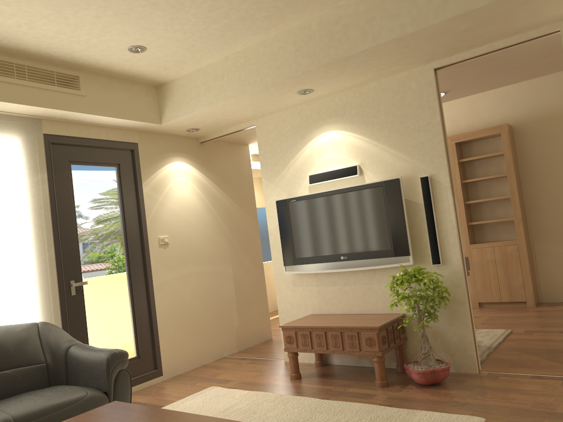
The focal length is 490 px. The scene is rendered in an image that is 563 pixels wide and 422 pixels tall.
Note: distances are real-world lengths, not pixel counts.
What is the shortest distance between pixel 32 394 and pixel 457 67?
4210 millimetres

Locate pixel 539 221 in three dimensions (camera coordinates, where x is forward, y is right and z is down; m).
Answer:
(6.57, 3.48, 0.14)

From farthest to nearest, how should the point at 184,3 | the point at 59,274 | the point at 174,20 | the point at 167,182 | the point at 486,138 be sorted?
the point at 486,138
the point at 167,182
the point at 59,274
the point at 174,20
the point at 184,3

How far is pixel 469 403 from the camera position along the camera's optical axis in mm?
3362

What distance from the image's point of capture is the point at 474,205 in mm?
7063

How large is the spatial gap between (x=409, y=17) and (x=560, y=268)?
4624mm

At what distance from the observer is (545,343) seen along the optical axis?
181 inches

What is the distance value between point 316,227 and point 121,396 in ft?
7.43

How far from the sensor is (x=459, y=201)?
22.6ft

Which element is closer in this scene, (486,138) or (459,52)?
(459,52)

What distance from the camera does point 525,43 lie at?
378 cm

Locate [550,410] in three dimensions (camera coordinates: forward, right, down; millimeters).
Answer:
(3071, 1695, 1259)

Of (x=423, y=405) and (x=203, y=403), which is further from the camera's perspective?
(x=203, y=403)

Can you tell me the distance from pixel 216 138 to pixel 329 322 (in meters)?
2.58

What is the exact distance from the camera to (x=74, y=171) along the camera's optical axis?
15.0ft

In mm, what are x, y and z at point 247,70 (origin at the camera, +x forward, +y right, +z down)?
(4303, -298, -1240)

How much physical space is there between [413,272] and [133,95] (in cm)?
311

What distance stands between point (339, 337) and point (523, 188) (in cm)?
405

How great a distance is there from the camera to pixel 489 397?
342 centimetres

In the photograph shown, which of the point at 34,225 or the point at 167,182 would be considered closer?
the point at 34,225

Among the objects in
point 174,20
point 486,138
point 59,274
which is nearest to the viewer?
point 174,20

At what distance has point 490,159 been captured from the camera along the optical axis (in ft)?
22.7

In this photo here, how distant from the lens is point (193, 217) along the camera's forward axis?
18.4 feet
